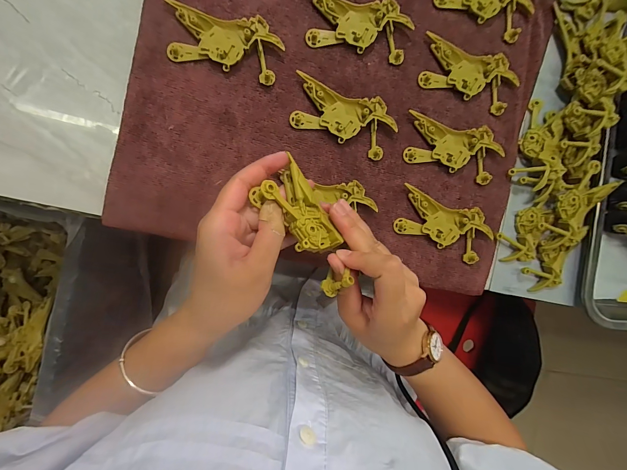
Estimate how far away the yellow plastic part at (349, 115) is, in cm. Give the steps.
Endpoints: (303, 88), (397, 126)
Actual size ≈ 9.9 cm
Size in the image = √((397 - 303)² + (126 - 88)²) = 101 px
Focal length ≈ 310 px
Distance from the camera = focal length × actual size / size in the image = 310 × 9.9 / 101 = 30.4 cm
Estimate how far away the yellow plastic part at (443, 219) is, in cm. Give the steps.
Endpoints: (408, 197), (494, 235)
Actual size ≈ 9.7 cm
Size in the image = √((494 - 408)² + (235 - 197)²) = 94 px
Distance from the camera = focal length × actual size / size in the image = 310 × 9.7 / 94 = 32.0 cm
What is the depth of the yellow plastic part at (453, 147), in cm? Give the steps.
Endpoints: (402, 157), (492, 176)
Actual size ≈ 9.4 cm
Size in the image = √((492 - 402)² + (176 - 157)²) = 92 px
Distance from the camera = focal length × actual size / size in the image = 310 × 9.4 / 92 = 31.7 cm
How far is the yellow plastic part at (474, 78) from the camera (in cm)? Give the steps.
Endpoints: (429, 48), (519, 83)
Actual size ≈ 9.7 cm
Size in the image = √((519 - 429)² + (83 - 48)²) = 97 px
Distance from the camera = focal length × actual size / size in the image = 310 × 9.7 / 97 = 31.0 cm
